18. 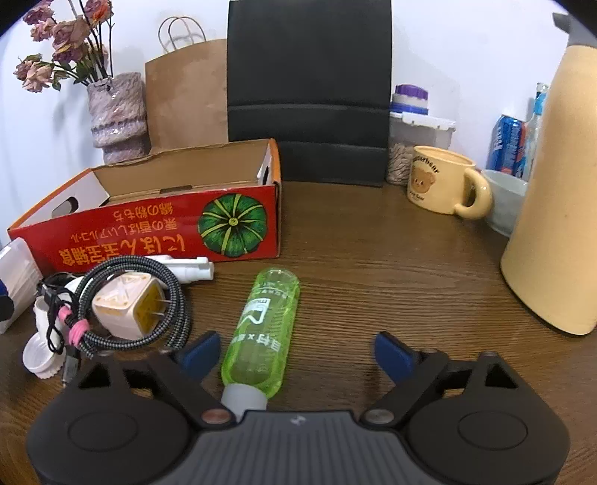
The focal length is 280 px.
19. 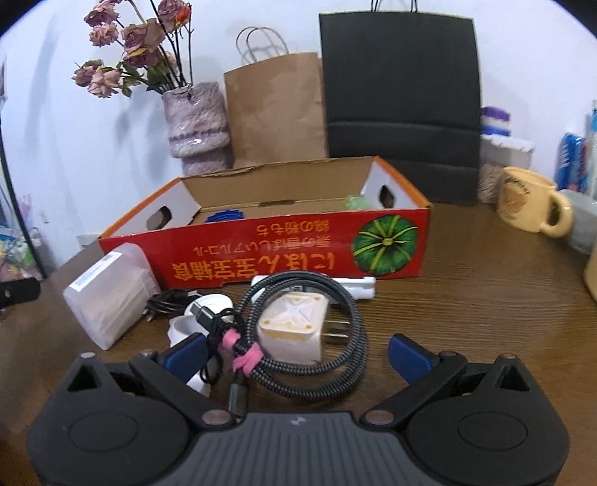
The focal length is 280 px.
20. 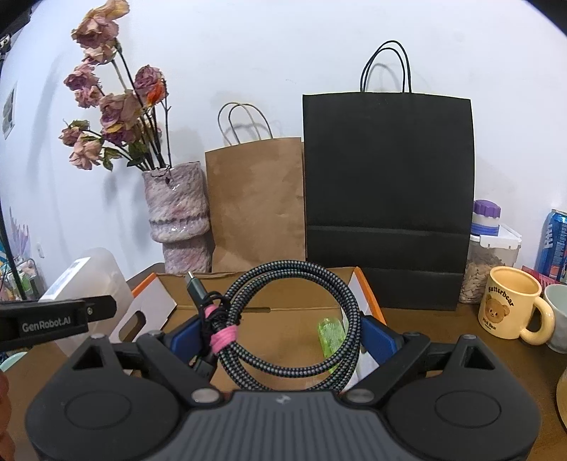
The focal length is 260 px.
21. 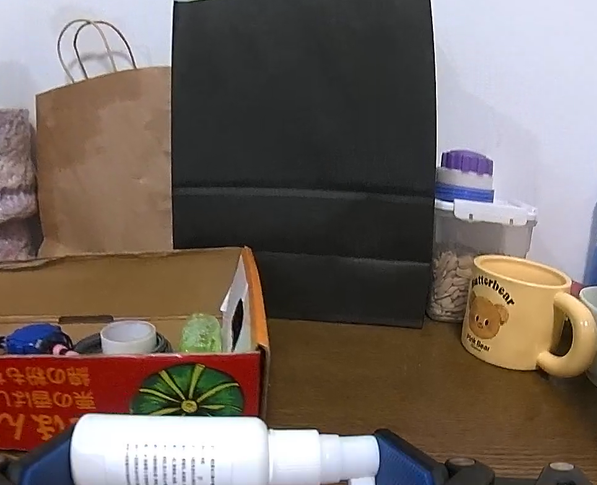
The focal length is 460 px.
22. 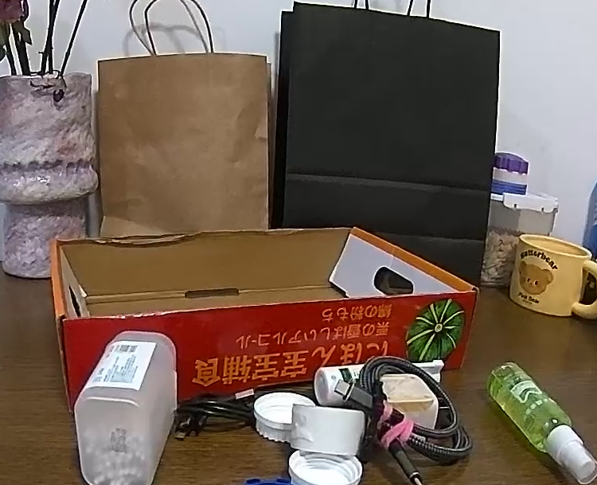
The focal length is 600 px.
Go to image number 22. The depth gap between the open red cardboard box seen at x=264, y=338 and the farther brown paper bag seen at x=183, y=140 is two hundred eighty-three millimetres.
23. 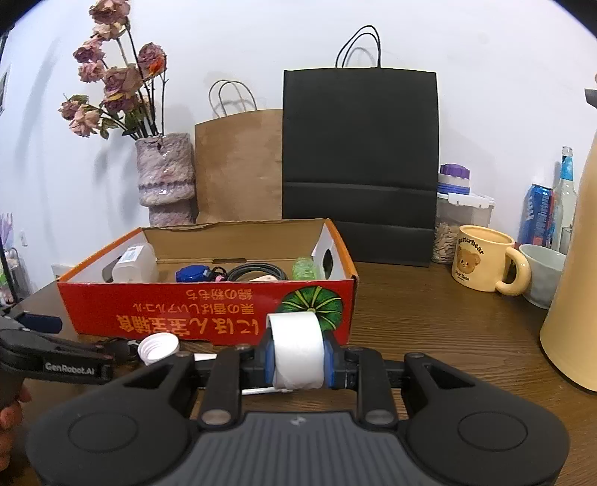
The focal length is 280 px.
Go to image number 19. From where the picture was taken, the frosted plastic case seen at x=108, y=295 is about one hundred ninety-four millimetres away.
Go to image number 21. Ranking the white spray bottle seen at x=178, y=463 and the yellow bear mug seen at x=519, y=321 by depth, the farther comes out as the yellow bear mug.
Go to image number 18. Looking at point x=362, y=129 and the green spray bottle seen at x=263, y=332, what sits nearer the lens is the green spray bottle seen at x=263, y=332.
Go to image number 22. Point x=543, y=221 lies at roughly seven hundred thirty-six millimetres from the camera.
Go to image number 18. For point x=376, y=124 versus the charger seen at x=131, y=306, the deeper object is point x=376, y=124.
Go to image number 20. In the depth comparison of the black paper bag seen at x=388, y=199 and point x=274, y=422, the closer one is point x=274, y=422.
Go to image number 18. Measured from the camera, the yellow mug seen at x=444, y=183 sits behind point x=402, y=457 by two hundred seventy-seven millimetres.
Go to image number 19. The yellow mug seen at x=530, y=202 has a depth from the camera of two hundred eighty-five millimetres.
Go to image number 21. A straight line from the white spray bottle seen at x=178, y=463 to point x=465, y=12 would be five hundred sixty-two millimetres long.
